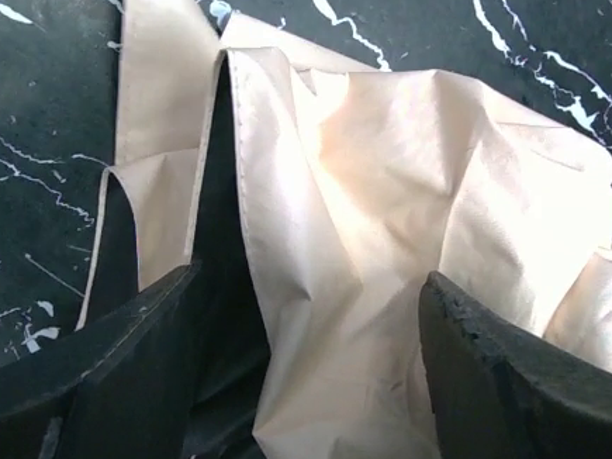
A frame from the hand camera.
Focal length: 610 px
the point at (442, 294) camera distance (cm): 12.3
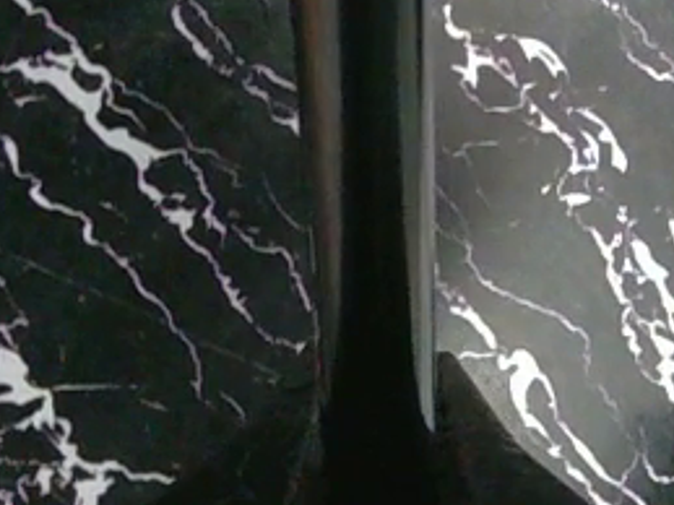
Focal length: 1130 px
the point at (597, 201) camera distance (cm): 51.5
